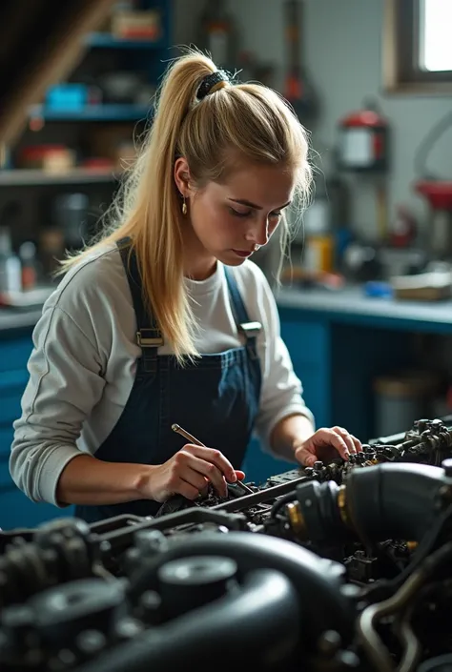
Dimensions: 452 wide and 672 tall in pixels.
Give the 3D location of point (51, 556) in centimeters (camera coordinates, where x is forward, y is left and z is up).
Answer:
(81, 15, -18)

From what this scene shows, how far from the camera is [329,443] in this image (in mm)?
1479

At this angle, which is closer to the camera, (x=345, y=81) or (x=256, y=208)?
(x=256, y=208)

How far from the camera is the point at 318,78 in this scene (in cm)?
417

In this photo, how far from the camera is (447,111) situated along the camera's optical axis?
3.79 meters

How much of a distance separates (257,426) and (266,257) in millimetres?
2053

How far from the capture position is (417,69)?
3.88 m

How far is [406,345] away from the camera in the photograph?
3.91 metres

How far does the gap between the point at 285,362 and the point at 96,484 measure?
551mm

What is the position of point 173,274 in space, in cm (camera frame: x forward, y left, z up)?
(168, 9, 10)

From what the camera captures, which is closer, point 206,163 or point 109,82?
point 206,163

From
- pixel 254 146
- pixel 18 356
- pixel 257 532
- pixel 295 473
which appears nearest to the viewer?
pixel 257 532

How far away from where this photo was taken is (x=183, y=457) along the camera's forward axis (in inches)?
52.1

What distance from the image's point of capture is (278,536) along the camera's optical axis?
102 cm

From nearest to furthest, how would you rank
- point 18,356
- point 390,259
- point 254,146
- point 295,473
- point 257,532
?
point 257,532 → point 295,473 → point 254,146 → point 18,356 → point 390,259

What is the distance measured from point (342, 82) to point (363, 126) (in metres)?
0.34

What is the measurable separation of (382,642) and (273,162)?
0.88 m

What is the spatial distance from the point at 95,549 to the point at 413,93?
3280 mm

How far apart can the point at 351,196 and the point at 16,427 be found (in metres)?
2.78

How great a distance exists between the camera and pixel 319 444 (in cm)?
150

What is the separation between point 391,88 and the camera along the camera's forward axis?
12.8 ft

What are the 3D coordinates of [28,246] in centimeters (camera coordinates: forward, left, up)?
(393, 79, 36)

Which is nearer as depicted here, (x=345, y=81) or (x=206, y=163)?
(x=206, y=163)
